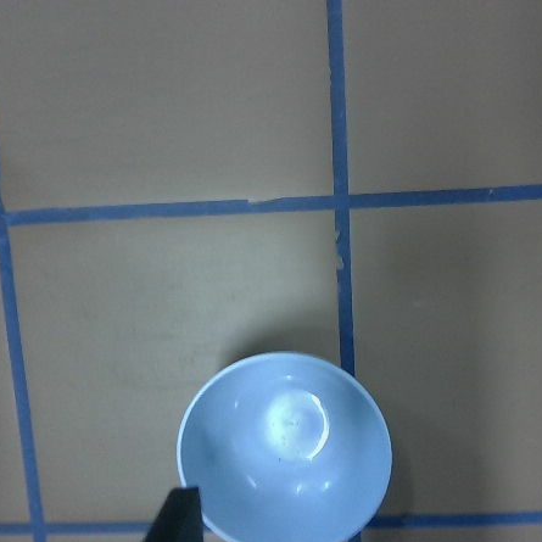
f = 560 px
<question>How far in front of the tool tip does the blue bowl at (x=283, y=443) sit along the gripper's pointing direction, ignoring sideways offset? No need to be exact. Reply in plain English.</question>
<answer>About 25 cm, forward only.</answer>
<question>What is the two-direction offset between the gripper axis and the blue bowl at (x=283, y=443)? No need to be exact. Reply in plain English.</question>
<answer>It's 5 cm left and 8 cm down in the gripper's frame.</answer>
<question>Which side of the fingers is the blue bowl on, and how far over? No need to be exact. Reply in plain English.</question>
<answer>Roughly 5 cm left.</answer>
